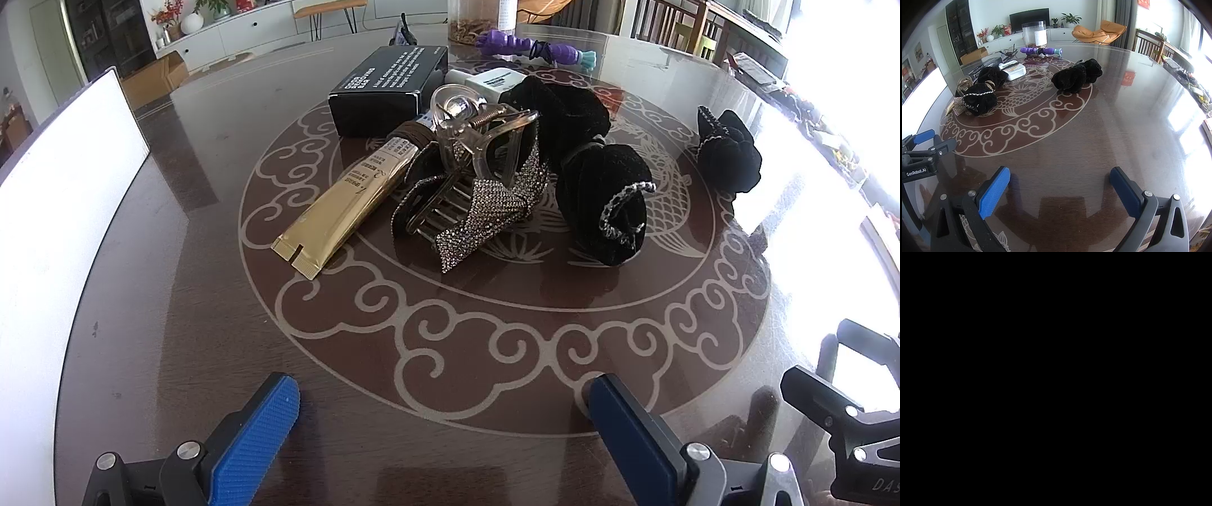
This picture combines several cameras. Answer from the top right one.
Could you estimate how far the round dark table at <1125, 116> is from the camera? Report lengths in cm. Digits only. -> 16.5
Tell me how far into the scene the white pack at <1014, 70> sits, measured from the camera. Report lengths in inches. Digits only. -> 9.1
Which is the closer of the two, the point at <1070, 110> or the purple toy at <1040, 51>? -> point at <1070, 110>
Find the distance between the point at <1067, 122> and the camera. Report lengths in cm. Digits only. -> 16.0
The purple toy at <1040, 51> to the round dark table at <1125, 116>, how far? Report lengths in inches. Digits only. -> 12.4
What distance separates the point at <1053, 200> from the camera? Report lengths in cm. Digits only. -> 10.4
